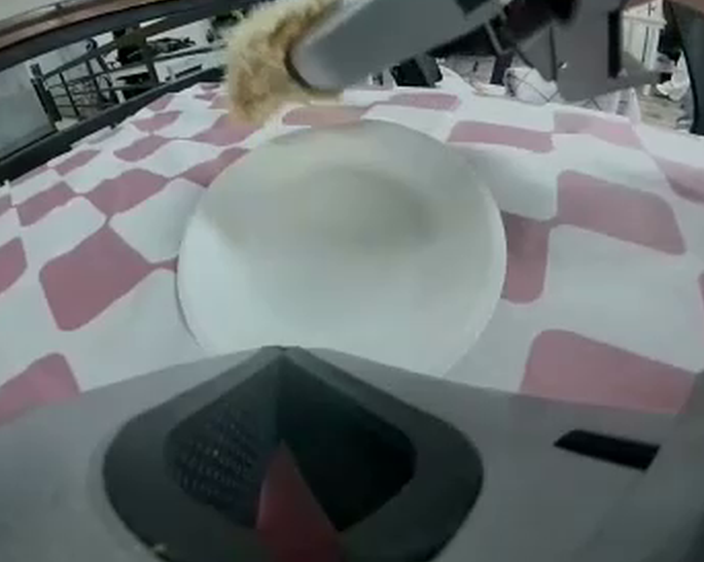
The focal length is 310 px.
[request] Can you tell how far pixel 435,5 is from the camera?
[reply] 8cm
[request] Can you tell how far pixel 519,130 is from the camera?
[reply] 25cm
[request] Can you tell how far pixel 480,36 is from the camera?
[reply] 12cm
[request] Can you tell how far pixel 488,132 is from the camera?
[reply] 25cm
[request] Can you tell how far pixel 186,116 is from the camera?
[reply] 35cm
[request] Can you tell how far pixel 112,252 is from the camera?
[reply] 17cm
